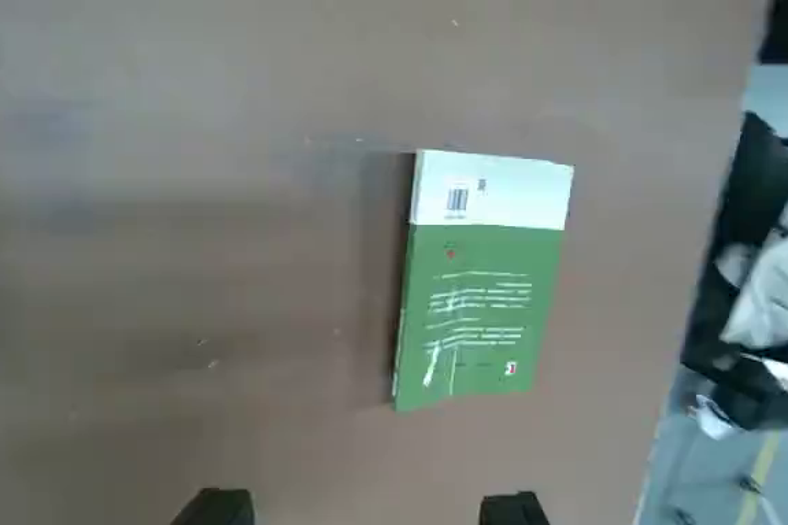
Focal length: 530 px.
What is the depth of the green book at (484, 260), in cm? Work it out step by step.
True size ≈ 23.5 cm
Edge pixels: (470, 394), (495, 157)
Size in the image = √((495 − 470)² + (394 − 157)²) = 238 px
Distance from the camera = focal length × true size ÷ size in the image = 530 × 23.5 ÷ 238 = 52.3 cm
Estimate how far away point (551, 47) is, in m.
0.49
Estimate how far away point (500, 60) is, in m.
0.47
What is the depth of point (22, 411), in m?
0.39
